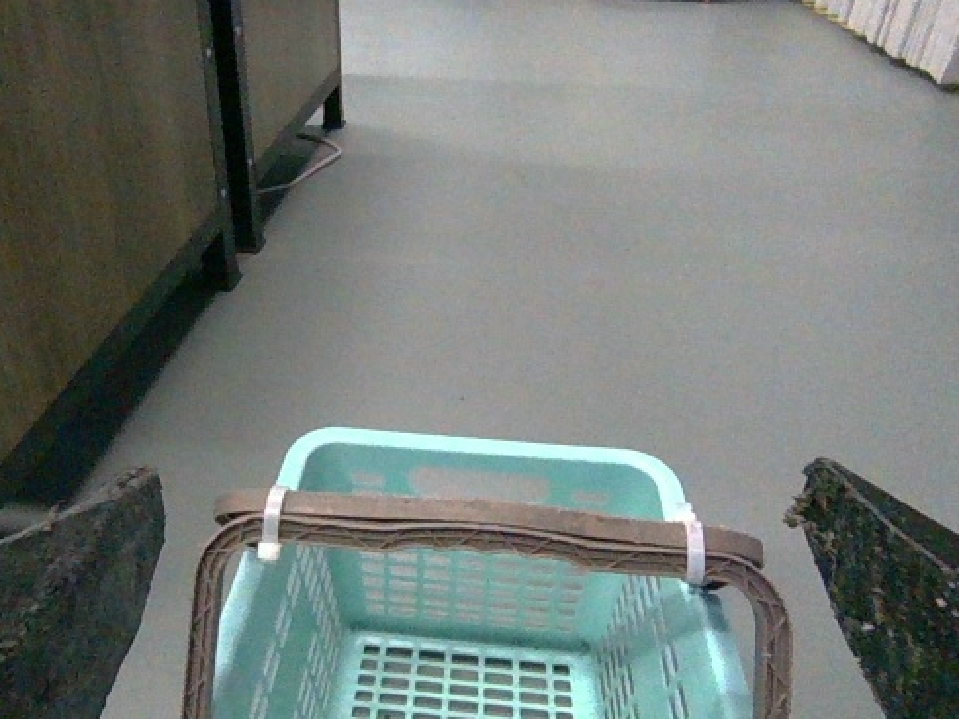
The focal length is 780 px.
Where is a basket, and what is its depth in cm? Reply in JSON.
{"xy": [431, 633], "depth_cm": 65.0}
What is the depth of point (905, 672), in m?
0.080
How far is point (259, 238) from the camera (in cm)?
121.7
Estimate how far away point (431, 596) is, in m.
0.621
